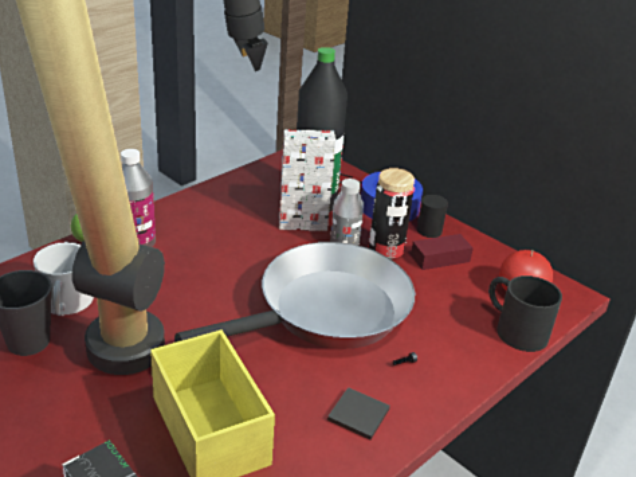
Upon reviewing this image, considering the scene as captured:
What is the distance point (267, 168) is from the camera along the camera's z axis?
62.98 inches

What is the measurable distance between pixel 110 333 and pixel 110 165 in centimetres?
28.8

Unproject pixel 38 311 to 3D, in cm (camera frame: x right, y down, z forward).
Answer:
(-39.5, 10.3, 105.1)

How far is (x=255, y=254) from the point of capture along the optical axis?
4.408 feet

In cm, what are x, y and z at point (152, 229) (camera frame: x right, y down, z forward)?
(-29.2, -1.6, 132.2)

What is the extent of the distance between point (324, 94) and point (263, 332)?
1.428 feet

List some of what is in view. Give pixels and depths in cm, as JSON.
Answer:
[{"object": "tile", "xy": [358, 413], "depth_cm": 104.8}, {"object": "block", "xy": [442, 251], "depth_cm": 133.9}, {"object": "mug", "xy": [522, 317], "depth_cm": 116.0}, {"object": "box", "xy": [306, 179], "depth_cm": 135.6}]

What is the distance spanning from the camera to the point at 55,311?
1122 millimetres

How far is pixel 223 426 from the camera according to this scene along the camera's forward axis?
39.92 inches

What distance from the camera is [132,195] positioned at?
1.26 metres

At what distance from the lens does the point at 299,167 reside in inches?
52.81

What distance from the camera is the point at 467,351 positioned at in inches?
46.48

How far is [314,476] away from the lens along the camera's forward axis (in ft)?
3.17
